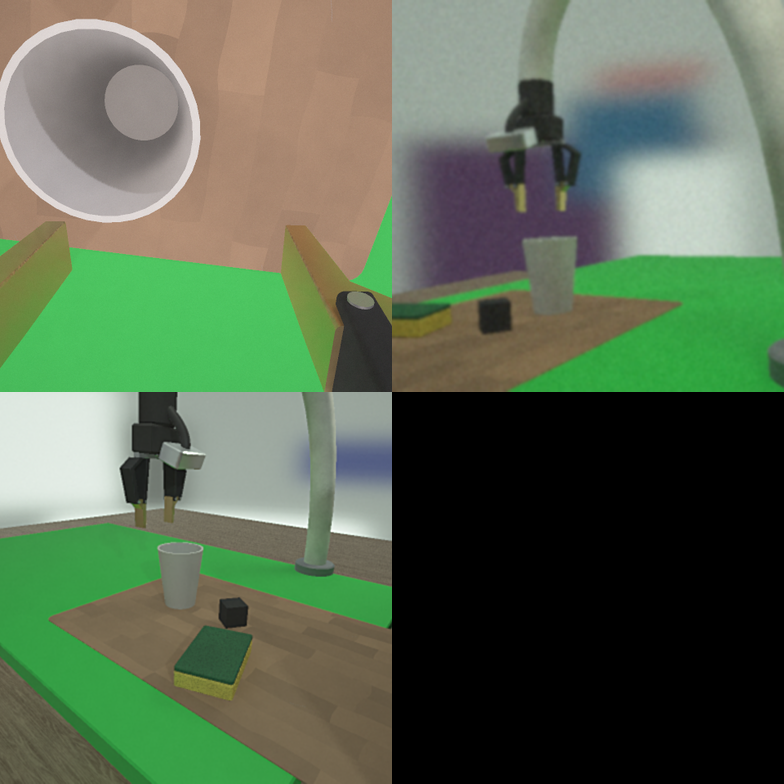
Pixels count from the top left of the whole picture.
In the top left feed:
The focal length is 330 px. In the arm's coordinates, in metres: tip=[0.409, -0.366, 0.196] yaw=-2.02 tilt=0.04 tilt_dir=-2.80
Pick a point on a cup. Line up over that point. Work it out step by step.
Cup: pixel (98, 120)
Going straight down, the gripper lands at: (189, 144)
Gap right in the image ~ -0.056 m
Gap up in the image ~ 0.020 m
Image right, in the arm's axes = (cos(yaw), sin(yaw)) = (cos(-2.02), sin(-2.02)) = (-0.434, -0.901)
Image up, in the arm's axes = (-sin(yaw), cos(yaw)) = (0.901, -0.434)
Move = gap right * image right + gap up * image up = -0.056 * (-0.434, -0.901) + 0.020 * (0.901, -0.434) = (0.042, 0.042) m
Goal = tip + move = (0.409, -0.366) + (0.042, 0.042) = (0.451, -0.324) m
Distance to move = sqrt(0.042**2 + 0.042**2) = 0.059 m
Lined up to begin with (within 0.02 m)? 0.059 >= 0.02, so no
